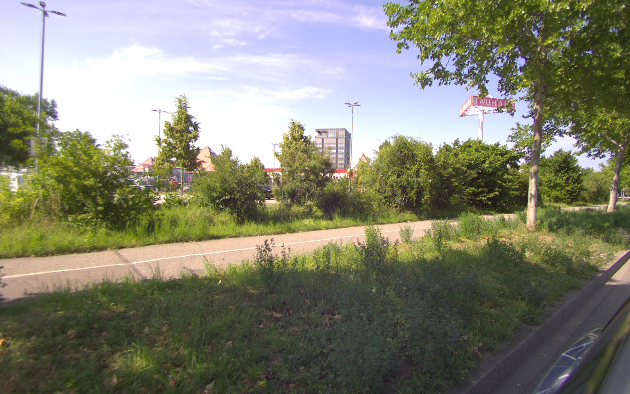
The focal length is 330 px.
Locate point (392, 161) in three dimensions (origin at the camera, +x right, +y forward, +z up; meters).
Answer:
(4.28, 16.99, 1.61)

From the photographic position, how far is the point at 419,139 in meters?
16.9

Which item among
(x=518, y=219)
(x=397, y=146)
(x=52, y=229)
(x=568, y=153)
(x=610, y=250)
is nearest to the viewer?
(x=610, y=250)

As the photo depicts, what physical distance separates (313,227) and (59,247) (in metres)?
7.35

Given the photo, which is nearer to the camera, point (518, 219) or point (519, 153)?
point (518, 219)

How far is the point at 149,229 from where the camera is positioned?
9298 millimetres

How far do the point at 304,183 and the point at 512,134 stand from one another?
17.4 metres

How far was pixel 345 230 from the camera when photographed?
11.5 m

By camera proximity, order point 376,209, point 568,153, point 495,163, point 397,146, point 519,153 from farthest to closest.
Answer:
point 568,153 > point 519,153 > point 495,163 > point 397,146 > point 376,209

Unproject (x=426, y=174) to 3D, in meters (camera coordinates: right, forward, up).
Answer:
(5.61, 15.80, 0.89)

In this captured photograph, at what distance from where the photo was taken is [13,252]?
6.70 m

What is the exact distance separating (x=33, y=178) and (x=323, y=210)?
34.3ft

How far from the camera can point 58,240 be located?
7.26 m

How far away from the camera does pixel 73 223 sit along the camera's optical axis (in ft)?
27.3

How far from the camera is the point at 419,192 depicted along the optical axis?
17.0m

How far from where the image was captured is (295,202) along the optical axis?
13418 mm

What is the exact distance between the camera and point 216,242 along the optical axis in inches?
344

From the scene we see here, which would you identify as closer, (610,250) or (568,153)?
(610,250)

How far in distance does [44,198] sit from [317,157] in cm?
877

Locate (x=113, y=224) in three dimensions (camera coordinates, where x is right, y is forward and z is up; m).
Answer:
(-5.38, 8.90, -0.81)

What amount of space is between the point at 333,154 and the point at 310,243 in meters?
5.91

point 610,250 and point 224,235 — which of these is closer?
point 610,250

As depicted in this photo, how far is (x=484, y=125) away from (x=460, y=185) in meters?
55.7
